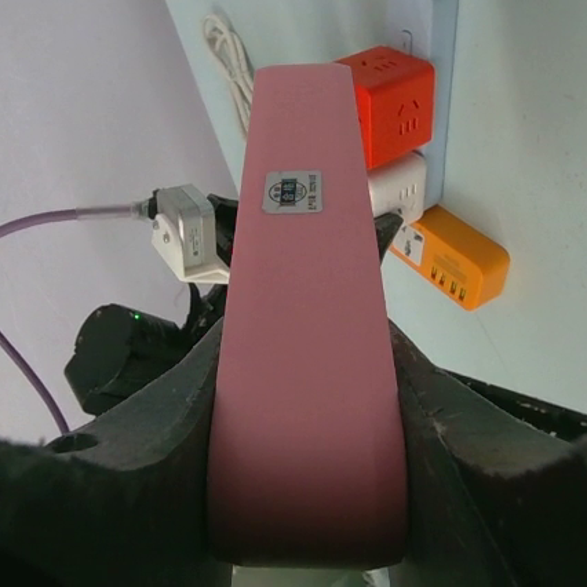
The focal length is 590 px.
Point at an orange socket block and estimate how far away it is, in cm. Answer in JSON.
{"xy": [393, 76], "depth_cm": 38.8}
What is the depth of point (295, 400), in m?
0.099
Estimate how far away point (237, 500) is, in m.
0.091
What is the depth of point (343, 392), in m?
0.100
